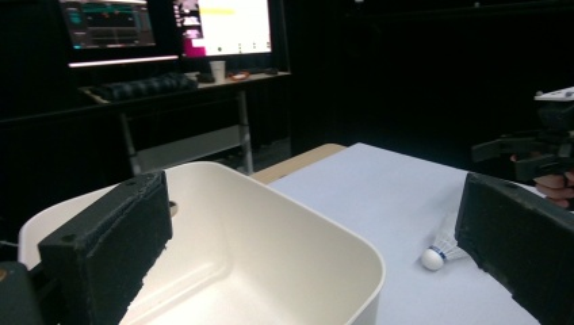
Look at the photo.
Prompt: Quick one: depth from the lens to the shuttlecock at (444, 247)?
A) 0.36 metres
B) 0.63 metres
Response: A

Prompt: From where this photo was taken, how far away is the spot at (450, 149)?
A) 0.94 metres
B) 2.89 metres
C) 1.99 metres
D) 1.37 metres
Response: D

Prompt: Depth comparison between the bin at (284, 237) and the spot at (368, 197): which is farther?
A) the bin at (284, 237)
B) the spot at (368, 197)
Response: B

